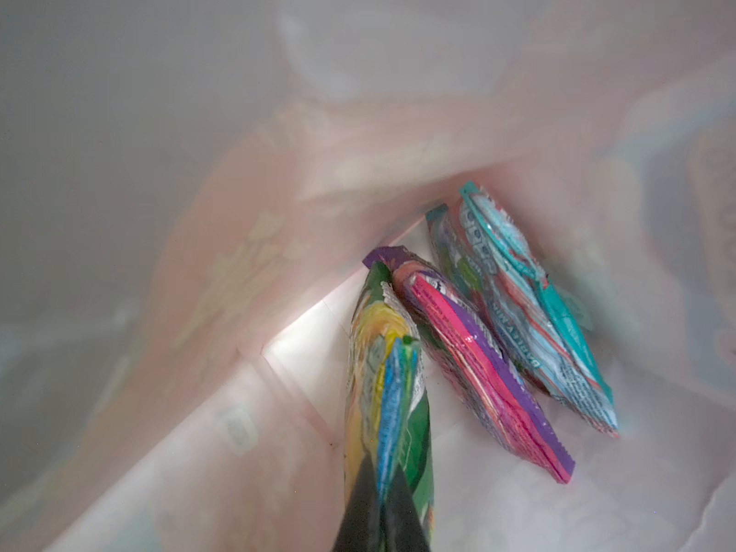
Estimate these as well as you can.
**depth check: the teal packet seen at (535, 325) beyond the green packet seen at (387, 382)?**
yes

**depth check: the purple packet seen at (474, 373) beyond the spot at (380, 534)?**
yes

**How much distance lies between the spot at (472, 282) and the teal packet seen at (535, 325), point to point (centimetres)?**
4.5 centimetres

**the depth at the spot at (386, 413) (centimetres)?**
8.6 centimetres

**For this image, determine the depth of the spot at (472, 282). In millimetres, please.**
203 millimetres

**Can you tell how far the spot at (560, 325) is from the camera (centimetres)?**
17.4 centimetres

